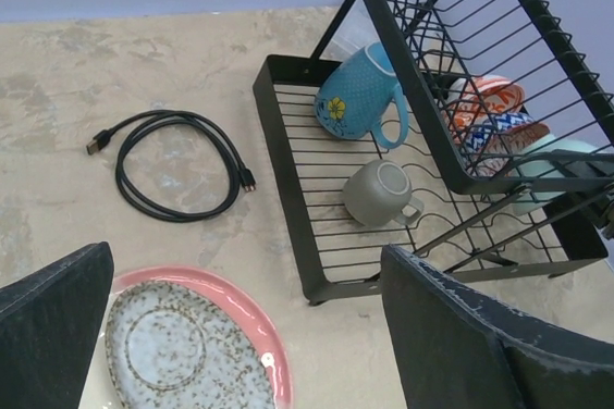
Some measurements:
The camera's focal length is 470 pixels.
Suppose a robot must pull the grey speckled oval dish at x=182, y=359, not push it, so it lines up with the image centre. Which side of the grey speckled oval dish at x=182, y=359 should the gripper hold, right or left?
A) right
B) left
A
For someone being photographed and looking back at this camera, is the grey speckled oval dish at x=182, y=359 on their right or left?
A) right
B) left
A
